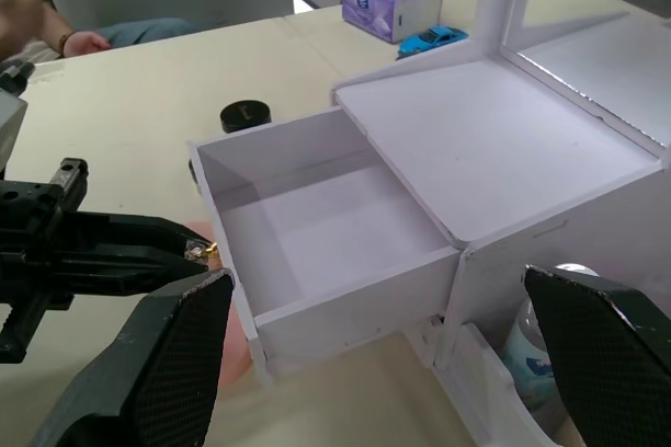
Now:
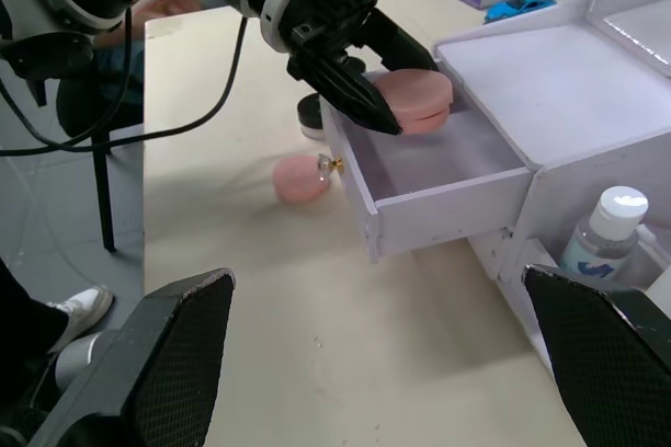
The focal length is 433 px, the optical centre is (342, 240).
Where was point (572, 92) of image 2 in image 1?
[496, 140]
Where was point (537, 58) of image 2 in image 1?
[452, 100]
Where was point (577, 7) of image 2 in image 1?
[489, 40]
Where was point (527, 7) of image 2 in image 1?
[440, 40]
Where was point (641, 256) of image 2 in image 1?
hidden
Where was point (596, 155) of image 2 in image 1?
[534, 225]
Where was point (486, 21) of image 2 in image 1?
[399, 56]
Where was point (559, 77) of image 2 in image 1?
[479, 122]
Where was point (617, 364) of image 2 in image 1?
on the gripper
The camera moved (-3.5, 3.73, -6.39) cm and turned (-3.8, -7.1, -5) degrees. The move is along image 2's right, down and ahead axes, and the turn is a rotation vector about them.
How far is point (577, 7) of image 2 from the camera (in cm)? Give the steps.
In image 1: (489, 40)
Lens distortion: small
With the camera's turn undone = (489, 40) rotated by (3.8, 7.1, 5) degrees = (578, 9)
Shift in y = 9 - 7 = 2 px, too small to triangulate
Depth ≈ 34.5 cm
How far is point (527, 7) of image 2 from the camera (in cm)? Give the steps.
In image 1: (440, 40)
Lens distortion: small
With the camera's turn undone = (440, 40) rotated by (3.8, 7.1, 5) degrees = (523, 8)
Shift in x = 523 - 527 = -4 px, too small to triangulate
Depth ≈ 60.8 cm
